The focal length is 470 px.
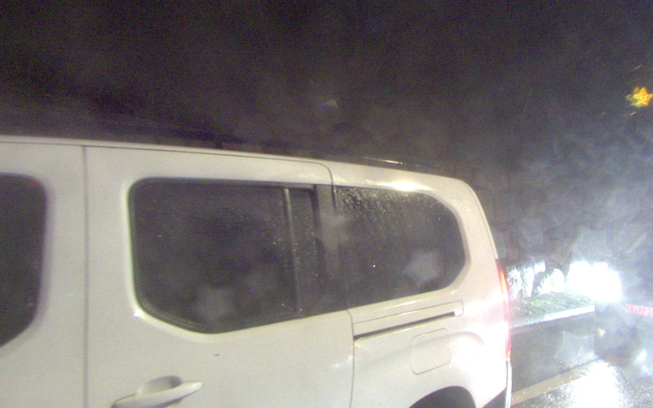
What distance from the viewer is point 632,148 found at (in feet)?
78.2

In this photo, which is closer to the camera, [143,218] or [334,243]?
[143,218]

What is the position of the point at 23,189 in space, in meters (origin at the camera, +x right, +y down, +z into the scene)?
(-0.80, -0.03, 1.35)

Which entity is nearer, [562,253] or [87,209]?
[87,209]

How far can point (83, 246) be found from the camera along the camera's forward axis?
1308 mm

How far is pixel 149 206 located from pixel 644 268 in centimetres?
655

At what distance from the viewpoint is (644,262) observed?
235 inches

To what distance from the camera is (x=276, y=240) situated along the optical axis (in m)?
1.76

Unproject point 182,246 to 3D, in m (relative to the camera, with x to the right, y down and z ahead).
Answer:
(-0.46, 0.13, 1.56)

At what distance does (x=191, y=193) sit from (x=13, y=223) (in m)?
0.49

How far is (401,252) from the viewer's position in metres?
2.29

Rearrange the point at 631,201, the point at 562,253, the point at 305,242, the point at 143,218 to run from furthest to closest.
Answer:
the point at 631,201
the point at 562,253
the point at 305,242
the point at 143,218

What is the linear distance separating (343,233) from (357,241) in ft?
0.24

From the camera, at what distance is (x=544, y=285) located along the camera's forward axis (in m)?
9.41

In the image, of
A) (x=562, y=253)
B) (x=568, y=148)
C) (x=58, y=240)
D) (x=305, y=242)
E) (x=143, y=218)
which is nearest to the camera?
(x=58, y=240)

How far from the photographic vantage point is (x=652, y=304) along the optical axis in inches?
227

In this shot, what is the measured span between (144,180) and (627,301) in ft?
21.4

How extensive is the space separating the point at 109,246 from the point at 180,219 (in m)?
0.26

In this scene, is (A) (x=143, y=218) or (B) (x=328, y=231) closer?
(A) (x=143, y=218)

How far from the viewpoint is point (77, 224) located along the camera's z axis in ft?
4.48

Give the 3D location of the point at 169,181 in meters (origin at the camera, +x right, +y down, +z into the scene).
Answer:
(-0.51, -0.07, 1.60)

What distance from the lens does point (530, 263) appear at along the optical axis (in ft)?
30.1

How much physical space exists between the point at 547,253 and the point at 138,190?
9930 mm
